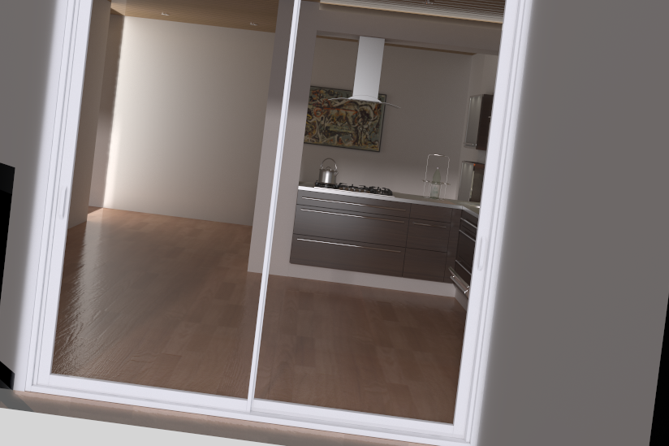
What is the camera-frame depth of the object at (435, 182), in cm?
731.7
